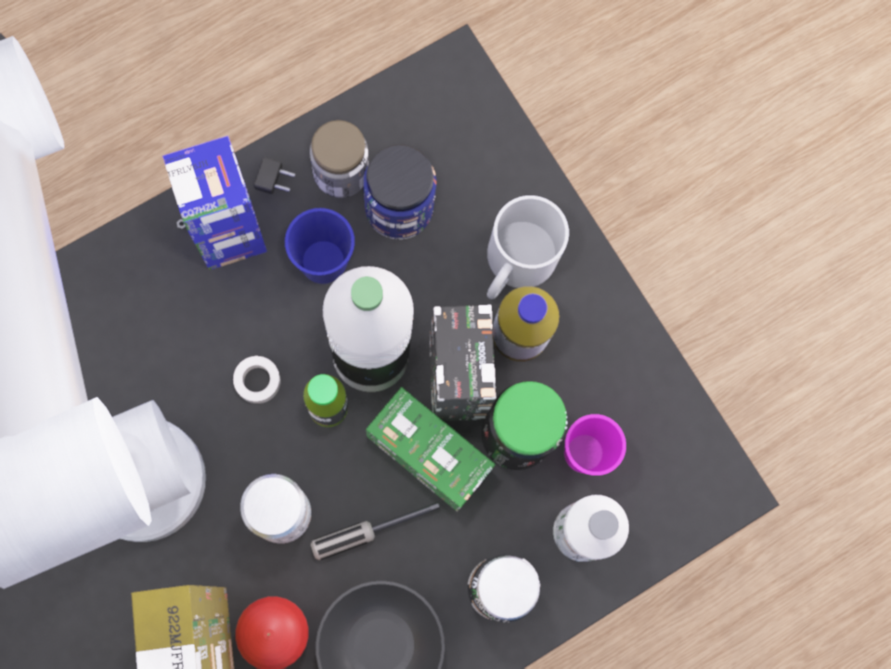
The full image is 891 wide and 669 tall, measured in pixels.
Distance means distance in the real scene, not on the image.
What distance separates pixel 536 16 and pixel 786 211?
0.610m

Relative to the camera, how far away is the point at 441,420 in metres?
1.414

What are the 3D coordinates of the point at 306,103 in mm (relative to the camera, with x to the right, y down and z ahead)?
(-264, -439, 2457)

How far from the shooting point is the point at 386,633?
1429mm

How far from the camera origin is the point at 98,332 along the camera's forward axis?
1485 millimetres

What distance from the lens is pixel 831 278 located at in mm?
2435

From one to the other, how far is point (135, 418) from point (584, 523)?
46.9 cm

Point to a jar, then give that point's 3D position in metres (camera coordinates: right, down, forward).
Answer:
(399, 191), at (-0.050, -0.156, 1.412)

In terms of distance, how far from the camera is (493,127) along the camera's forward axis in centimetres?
155.6

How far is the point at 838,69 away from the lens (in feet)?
8.268

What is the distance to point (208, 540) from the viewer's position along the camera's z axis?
4.738 feet

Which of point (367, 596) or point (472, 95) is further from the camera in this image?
point (472, 95)

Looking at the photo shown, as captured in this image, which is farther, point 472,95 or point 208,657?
point 472,95

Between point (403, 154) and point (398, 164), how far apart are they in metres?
0.013

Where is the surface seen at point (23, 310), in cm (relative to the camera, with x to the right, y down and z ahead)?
(-32.5, -1.8, 99.5)

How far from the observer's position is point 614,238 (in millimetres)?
2431

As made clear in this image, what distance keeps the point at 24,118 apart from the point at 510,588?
656 mm

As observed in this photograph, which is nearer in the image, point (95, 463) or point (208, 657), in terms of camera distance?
point (95, 463)

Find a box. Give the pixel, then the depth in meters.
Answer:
(429, 449), 1.407 meters
